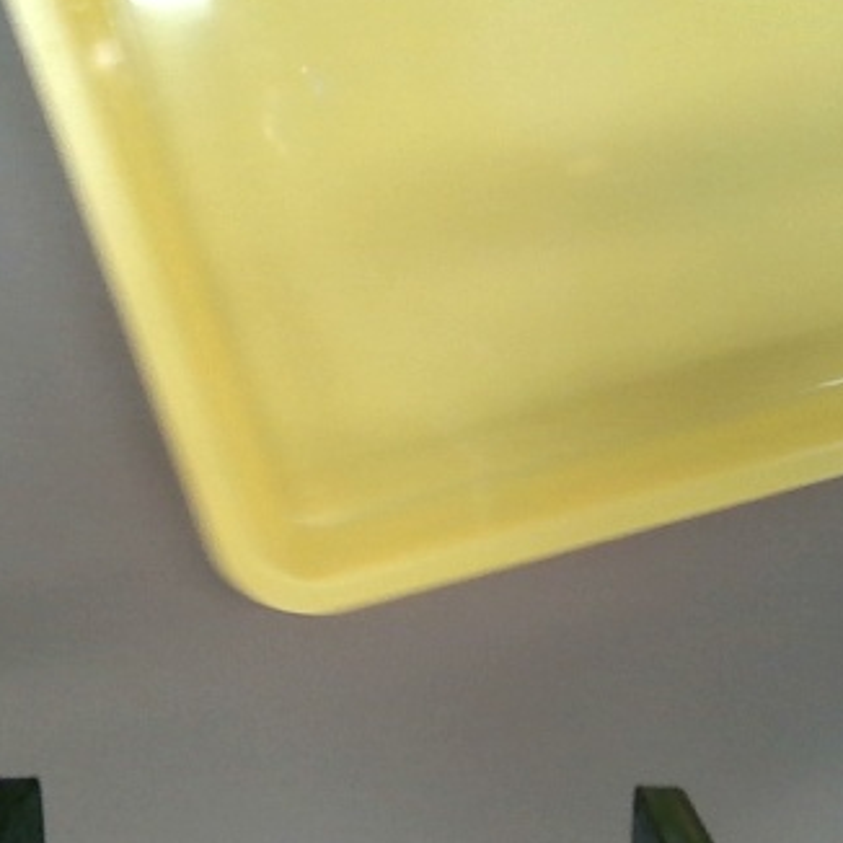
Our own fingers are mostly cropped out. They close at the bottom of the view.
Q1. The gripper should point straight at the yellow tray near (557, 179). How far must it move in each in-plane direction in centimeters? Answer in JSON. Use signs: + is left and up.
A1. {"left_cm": -6.5, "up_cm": 13.0}

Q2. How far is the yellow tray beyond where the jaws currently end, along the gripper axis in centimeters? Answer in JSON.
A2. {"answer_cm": 21.2}

